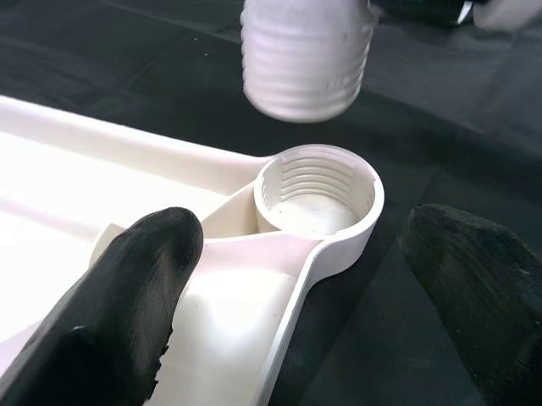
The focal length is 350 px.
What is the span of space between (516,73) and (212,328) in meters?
0.311

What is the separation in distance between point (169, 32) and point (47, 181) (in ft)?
0.771

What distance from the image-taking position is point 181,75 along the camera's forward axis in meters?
0.310

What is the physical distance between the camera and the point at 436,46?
31.7 centimetres

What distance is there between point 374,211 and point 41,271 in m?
0.167

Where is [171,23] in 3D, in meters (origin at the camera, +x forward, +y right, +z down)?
(0.384, -0.116, -0.200)

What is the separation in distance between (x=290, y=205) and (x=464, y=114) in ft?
0.518

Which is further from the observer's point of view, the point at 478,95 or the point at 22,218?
the point at 478,95

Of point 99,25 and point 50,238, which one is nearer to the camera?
point 50,238

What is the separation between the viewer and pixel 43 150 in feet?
0.753

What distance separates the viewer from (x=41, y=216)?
19.1 centimetres

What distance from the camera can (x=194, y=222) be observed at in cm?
9.6

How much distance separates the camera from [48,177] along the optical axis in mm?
213

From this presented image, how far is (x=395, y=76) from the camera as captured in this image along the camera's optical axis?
0.289 metres

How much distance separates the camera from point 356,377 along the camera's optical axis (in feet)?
0.471

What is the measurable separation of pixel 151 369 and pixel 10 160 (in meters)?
0.222

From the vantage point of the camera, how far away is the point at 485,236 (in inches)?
2.79

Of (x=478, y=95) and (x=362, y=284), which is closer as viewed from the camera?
(x=362, y=284)

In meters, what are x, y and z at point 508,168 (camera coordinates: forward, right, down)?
(0.215, 0.148, -0.020)

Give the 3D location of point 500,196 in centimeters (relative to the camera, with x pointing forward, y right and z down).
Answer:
(20.0, 13.3, -0.2)

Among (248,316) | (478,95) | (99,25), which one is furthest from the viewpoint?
(99,25)

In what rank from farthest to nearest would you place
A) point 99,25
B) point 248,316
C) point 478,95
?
point 99,25 > point 478,95 > point 248,316
